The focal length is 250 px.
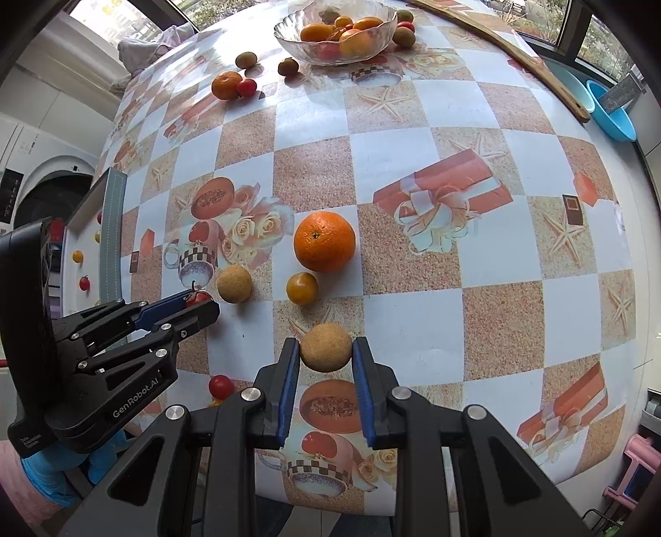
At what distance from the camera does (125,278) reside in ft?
0.804

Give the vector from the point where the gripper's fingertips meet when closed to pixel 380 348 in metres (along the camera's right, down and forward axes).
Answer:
(0.036, 0.007, 0.031)

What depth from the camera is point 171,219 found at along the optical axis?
0.741 feet

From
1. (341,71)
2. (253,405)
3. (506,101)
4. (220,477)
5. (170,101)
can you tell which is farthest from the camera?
(170,101)

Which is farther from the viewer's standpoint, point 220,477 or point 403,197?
point 403,197

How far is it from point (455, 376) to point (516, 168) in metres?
0.163

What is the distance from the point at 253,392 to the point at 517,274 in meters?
0.172

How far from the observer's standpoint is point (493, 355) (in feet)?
0.448

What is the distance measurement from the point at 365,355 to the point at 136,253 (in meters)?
0.285

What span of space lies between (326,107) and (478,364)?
0.781 ft

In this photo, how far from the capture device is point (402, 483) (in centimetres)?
4.2

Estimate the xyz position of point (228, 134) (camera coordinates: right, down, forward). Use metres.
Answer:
(-0.099, -0.152, 0.217)

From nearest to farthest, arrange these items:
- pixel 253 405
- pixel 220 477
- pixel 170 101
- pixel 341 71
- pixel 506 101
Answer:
pixel 220 477
pixel 253 405
pixel 506 101
pixel 341 71
pixel 170 101

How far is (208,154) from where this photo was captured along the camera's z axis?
22.1cm

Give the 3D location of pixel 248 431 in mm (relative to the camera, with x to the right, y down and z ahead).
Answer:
(-22, 43, 61)

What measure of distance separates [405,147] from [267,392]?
184 millimetres

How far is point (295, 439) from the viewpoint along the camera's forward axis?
0.539 feet

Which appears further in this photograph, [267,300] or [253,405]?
[267,300]

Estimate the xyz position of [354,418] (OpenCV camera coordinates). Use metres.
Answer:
(0.021, 0.094, 0.157)

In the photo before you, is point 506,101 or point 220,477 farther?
point 506,101

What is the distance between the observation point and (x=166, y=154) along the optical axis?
0.246 metres

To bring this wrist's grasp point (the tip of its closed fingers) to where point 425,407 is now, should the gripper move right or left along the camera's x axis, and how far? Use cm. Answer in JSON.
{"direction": "right", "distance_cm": 2.9}

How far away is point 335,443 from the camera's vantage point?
0.512 feet

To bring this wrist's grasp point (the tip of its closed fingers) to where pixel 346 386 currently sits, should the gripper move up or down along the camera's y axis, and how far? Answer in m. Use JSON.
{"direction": "down", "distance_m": 0.034}

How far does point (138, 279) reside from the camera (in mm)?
235

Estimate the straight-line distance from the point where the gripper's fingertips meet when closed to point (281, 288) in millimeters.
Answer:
70
